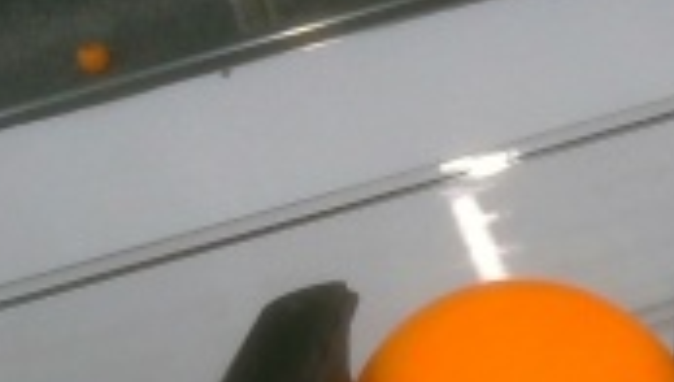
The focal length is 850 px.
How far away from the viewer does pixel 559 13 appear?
26.9 cm

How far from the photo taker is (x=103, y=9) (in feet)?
4.256

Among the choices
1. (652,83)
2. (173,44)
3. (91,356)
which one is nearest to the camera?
(91,356)

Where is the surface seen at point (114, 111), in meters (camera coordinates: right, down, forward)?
(-0.064, -0.023, 0.263)

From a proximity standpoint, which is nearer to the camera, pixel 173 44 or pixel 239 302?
pixel 239 302

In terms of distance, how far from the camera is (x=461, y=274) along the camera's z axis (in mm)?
209

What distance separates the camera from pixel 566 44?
0.261 meters

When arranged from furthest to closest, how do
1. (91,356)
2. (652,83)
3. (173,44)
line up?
(173,44) → (652,83) → (91,356)

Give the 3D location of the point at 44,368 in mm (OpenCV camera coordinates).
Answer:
(-69, 43, 209)

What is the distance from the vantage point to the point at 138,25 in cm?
127.5

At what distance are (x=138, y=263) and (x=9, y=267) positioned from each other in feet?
0.350

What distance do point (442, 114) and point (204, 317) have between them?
9.1cm

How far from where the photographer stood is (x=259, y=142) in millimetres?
250

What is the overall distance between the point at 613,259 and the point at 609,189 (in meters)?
0.022

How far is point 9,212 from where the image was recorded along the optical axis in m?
0.243

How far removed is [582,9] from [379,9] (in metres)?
1.010

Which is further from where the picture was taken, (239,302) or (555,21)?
(555,21)

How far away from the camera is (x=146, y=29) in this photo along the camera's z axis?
1268 mm

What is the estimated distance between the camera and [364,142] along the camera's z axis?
24.6 centimetres

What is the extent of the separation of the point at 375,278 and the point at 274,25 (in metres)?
1.078

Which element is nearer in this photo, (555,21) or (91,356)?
(91,356)

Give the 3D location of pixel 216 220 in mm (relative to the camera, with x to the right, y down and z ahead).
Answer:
(-32, 8, 235)

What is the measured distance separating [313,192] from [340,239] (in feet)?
0.070
